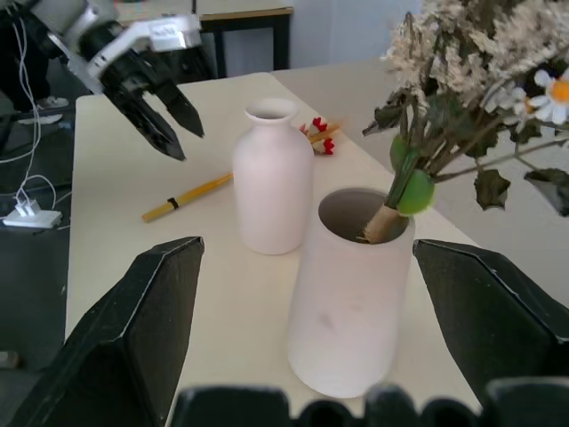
Operator: distance from camera to the bushy bouquet (millimetres)? Number only.
Robot: 135
Operator: I'm curious how wide the bottle-shaped vase at pixel [272, 177] is. Report lengths in millimetres. Number only.
Robot: 73
Operator: Estimate the physical length of the bottle-shaped vase at pixel [272, 177] from the picture. Report lengths in millimetres. Number only.
Robot: 151
Operator: Is the pale worktop farther from the camera than the tapered wide-mouthed vase at pixel [348, 302], or is it the other way around?
Robot: pale worktop
